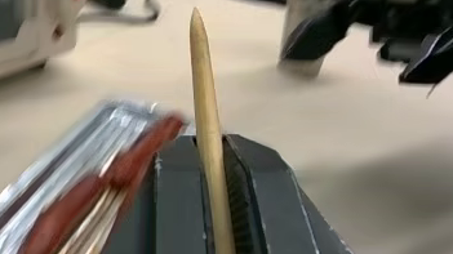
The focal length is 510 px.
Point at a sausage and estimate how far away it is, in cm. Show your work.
Pixel: (57, 223)
Opposite edges: (40, 215), (68, 237)
Span in pixels = sqrt((68 - 40)**2 + (237 - 215)**2) = 36 px
Actual span ~ 1.8 cm
Depth = focal length * actual span / span in pixels = 510 * 1.8 / 36 = 25.5 cm
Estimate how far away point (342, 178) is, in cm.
35.7
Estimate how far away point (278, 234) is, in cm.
6.7
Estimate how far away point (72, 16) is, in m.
0.430
